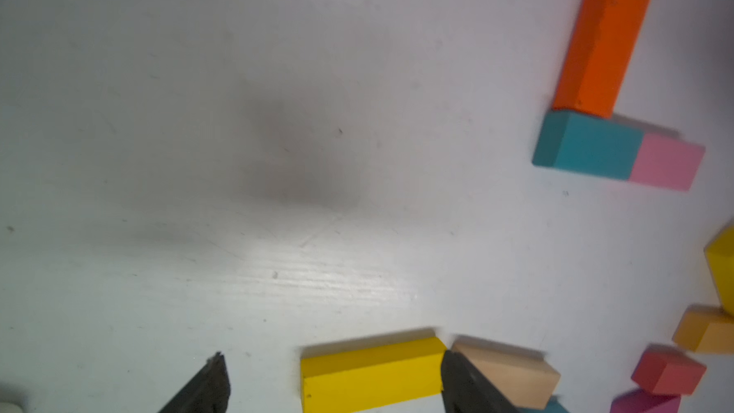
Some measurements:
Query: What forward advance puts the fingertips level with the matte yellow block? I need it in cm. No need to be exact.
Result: 4
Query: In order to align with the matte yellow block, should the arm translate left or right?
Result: right
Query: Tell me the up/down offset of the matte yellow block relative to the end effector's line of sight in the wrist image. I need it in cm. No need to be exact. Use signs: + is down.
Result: 7
